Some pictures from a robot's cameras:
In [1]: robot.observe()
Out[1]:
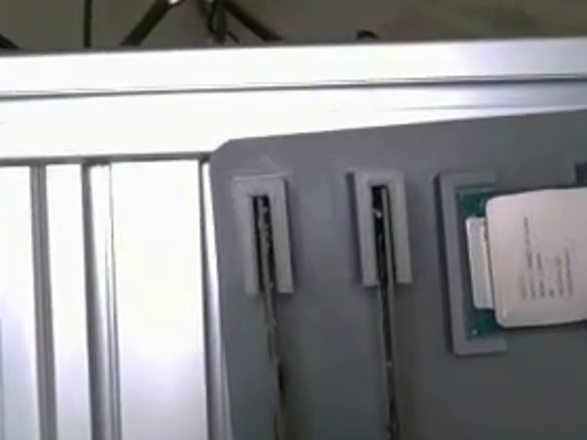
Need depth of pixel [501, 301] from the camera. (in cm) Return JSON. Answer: {"value_cm": 26.2}
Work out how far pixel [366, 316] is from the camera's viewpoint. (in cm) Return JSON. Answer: {"value_cm": 27.2}
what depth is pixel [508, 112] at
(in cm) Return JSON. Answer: {"value_cm": 28.6}
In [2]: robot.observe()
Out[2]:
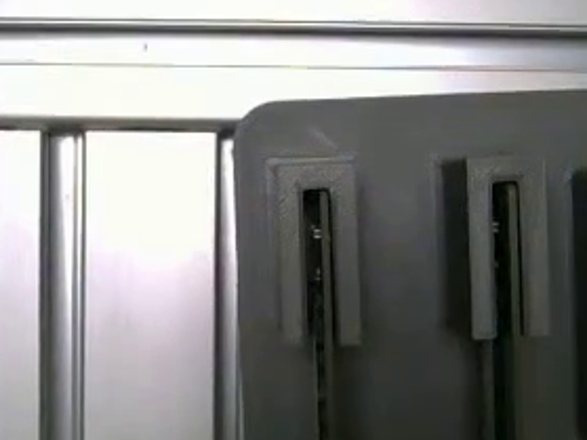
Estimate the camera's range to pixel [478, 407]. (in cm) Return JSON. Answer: {"value_cm": 18.0}
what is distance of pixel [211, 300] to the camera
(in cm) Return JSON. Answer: {"value_cm": 19.0}
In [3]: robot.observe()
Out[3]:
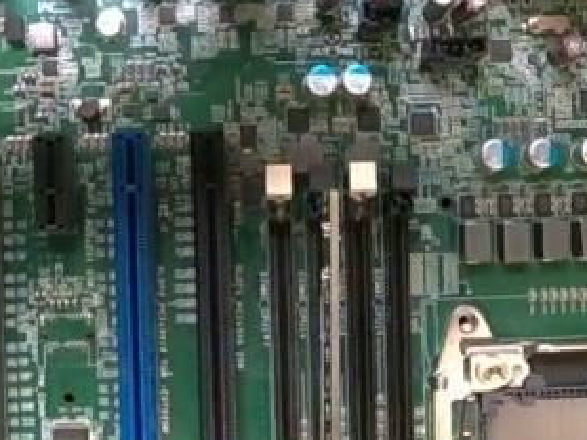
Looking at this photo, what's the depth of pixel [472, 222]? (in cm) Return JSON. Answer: {"value_cm": 22.3}
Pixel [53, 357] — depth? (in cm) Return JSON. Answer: {"value_cm": 22.0}
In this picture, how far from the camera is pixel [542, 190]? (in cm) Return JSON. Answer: {"value_cm": 22.7}
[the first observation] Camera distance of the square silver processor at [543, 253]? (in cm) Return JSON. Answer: {"value_cm": 26.1}
